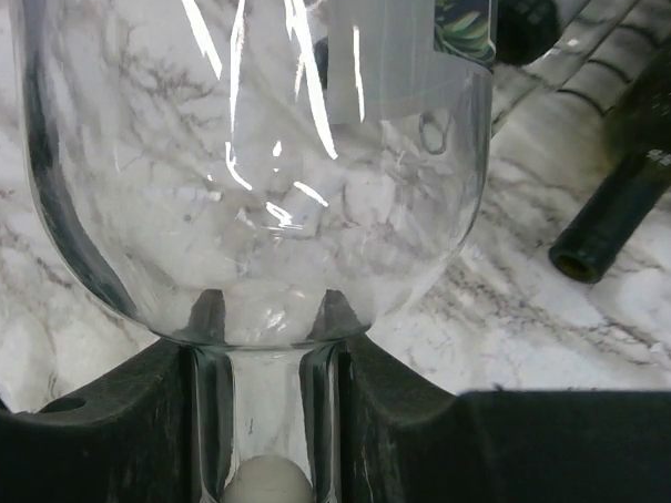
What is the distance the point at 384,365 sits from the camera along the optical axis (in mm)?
95

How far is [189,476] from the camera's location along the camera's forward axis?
99mm

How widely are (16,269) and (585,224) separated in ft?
1.107

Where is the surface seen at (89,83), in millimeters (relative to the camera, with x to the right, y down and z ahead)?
(-75, -51, 139)

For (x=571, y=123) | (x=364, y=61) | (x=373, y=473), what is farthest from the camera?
(x=571, y=123)

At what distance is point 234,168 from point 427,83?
2.34 inches

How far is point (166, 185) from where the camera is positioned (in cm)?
14.3

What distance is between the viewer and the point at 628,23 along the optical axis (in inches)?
14.79

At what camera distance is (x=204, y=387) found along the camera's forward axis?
0.112 m

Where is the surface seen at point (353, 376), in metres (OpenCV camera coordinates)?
(0.003, 0.023, 0.089)

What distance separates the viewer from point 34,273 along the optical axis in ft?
0.944

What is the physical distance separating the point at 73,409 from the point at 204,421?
4.8 centimetres

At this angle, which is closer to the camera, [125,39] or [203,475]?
[203,475]

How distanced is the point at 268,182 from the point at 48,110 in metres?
0.075

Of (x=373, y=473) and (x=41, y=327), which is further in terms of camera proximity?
(x=41, y=327)

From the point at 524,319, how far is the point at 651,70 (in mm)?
164

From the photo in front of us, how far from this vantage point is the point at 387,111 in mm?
137

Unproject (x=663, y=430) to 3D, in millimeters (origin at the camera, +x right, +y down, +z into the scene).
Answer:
(22, 12, 35)

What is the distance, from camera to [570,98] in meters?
0.357

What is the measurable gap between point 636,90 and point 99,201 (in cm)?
30.4

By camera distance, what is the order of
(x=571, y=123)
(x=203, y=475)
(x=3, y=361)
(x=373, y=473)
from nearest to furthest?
(x=373, y=473), (x=203, y=475), (x=3, y=361), (x=571, y=123)

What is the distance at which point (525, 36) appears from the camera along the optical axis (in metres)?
0.185

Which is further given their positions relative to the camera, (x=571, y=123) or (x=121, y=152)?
(x=571, y=123)
